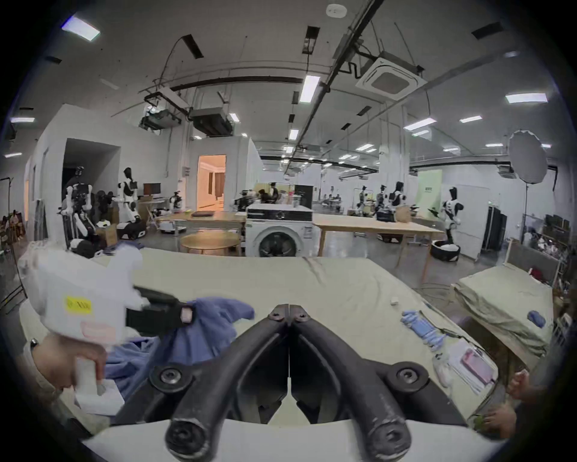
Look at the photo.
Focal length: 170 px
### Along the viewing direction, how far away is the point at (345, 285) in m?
About 0.77 m from the camera.

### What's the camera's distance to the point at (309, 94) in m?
Somewhere near 3.20 m.

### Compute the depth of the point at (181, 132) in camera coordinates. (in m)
About 4.68 m from the camera.

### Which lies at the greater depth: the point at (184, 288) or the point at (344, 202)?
the point at (344, 202)

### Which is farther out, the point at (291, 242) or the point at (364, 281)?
The point at (291, 242), by depth.

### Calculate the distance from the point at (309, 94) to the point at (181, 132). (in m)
About 4.56 m.

